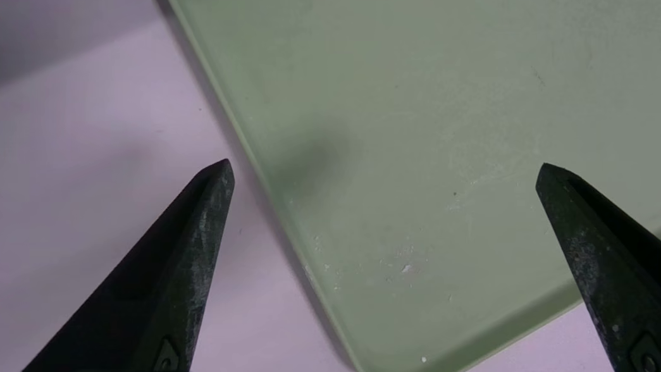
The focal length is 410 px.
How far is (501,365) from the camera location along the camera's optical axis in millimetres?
230

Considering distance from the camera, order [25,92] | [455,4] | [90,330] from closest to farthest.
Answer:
1. [90,330]
2. [25,92]
3. [455,4]

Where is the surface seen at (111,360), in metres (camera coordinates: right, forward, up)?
(-0.034, 0.065, -0.027)

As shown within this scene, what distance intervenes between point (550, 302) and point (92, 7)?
28.0cm

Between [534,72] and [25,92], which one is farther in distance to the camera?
[534,72]

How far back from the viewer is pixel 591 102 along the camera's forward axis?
8.80 inches

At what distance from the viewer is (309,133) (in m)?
0.205

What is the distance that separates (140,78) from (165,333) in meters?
0.153

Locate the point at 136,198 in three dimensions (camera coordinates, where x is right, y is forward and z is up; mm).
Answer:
(-92, 199, -6)

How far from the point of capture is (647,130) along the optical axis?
23.0 cm

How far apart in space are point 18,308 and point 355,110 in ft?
0.607

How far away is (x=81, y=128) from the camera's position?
0.194m

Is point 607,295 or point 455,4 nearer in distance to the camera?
point 607,295

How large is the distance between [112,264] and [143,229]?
0.072ft

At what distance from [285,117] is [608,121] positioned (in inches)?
7.26

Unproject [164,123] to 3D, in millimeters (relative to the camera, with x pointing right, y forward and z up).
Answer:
(-78, 198, 30)

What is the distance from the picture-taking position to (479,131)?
21.7 centimetres

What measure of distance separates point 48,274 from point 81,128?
7.1 centimetres

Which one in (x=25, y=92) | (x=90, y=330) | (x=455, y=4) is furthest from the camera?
(x=455, y=4)

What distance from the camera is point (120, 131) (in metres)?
0.196

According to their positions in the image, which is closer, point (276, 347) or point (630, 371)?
point (630, 371)

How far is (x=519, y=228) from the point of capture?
0.224 metres

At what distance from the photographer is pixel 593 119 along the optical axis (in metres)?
0.225
